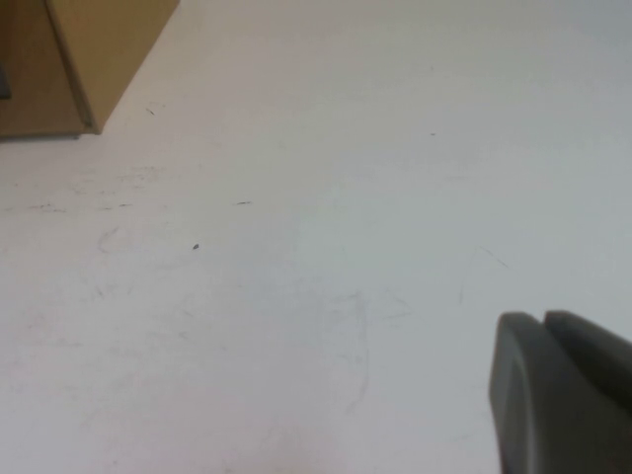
### Pixel x=550, y=287 from pixel x=525, y=160, distance?
[1] 0.20 m [2] 0.12 m
2

### Give the depth of pixel x=321, y=155 relative to the camera.
[1] 0.43 m [2] 1.50 m [3] 2.81 m [4] 0.80 m
1

### Give the depth of pixel x=525, y=160 relative to the camera.
[1] 0.40 m [2] 0.68 m [3] 1.15 m [4] 0.24 m
1

### please estimate depth for pixel x=550, y=287
[1] 0.31 m [2] 0.59 m
1

### Order pixel x=541, y=110 and pixel x=339, y=238 by distance to the camera: which is closest?
[1] pixel x=541, y=110 [2] pixel x=339, y=238
2

### I'm trying to figure out if pixel x=562, y=276 or pixel x=477, y=389 is closer to the camera. Which?
[1] pixel x=477, y=389 [2] pixel x=562, y=276
1

### How far off is pixel x=541, y=110 from pixel x=321, y=155?
[1] 0.17 m [2] 0.26 m [3] 0.39 m
1

